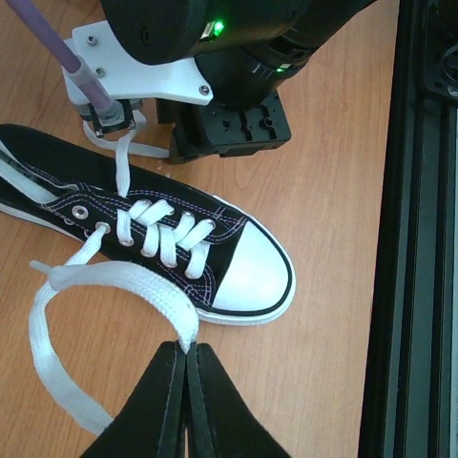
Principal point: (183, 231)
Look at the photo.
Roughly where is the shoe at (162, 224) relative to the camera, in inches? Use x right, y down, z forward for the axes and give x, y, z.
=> -0.5, -0.2, 9.5
